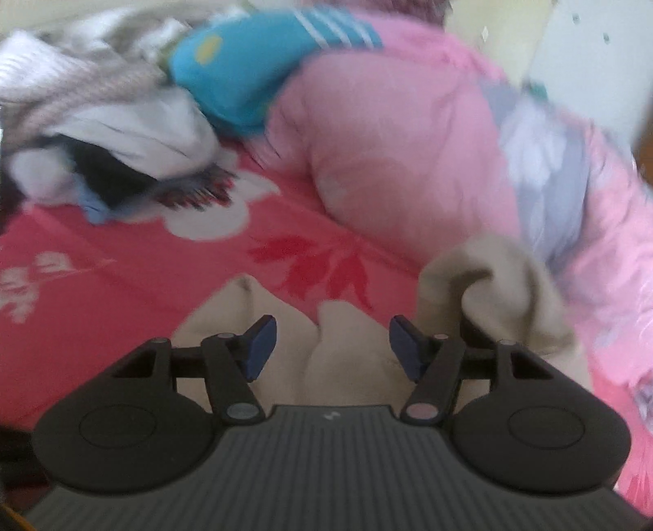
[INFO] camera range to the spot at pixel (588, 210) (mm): 265
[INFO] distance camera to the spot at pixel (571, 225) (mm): 286
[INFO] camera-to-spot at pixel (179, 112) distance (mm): 345
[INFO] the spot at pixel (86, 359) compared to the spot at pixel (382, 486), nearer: spot at pixel (382, 486)
